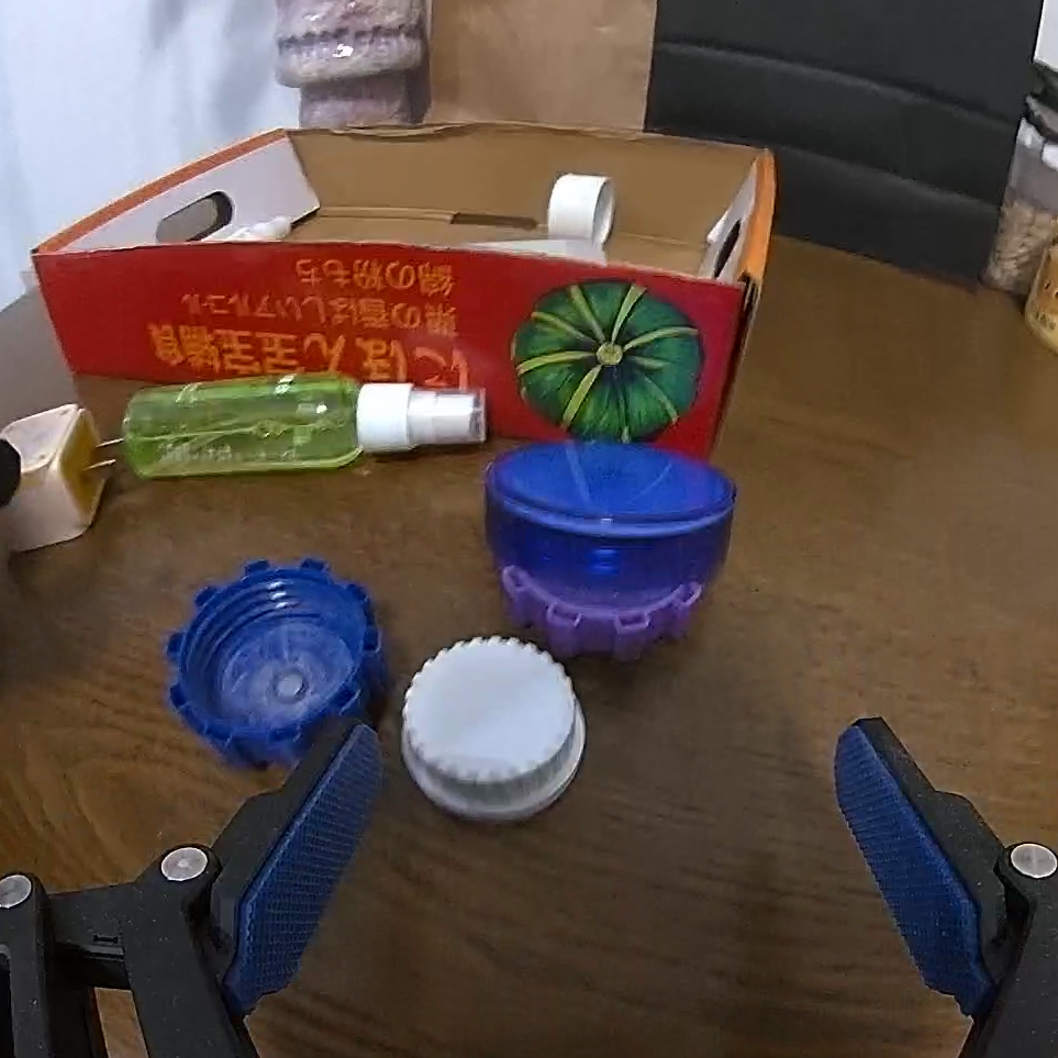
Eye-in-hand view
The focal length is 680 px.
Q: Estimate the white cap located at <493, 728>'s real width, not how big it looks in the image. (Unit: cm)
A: 3.9 centimetres
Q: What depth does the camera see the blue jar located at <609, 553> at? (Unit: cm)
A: 15.0 centimetres
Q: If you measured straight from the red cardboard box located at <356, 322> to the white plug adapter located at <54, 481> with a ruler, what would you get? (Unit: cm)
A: 11.8 centimetres
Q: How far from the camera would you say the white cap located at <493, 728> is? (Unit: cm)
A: 13.4 centimetres
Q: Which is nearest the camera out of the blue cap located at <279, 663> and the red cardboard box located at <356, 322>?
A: the blue cap
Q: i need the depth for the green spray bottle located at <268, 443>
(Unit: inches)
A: 7.7 inches
